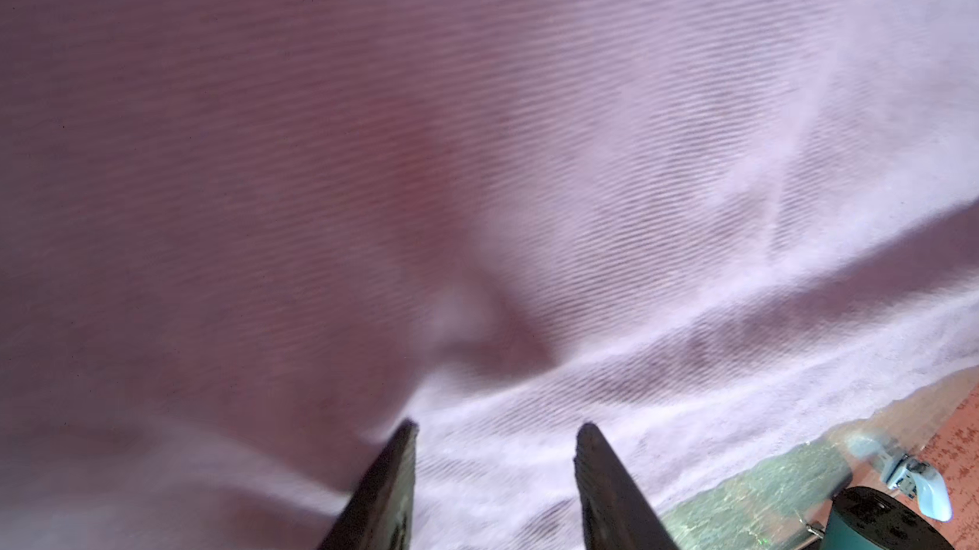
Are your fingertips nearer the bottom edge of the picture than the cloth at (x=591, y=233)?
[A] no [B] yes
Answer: B
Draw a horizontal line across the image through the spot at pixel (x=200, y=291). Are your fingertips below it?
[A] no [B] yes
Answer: B
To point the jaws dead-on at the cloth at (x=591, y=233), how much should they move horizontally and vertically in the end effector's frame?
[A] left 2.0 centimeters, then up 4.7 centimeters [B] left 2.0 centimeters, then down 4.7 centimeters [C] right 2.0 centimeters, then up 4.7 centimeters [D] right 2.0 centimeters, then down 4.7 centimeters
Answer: C
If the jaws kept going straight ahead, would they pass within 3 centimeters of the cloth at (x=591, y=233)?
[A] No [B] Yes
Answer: A
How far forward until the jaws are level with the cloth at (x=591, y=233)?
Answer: 1.3 centimeters
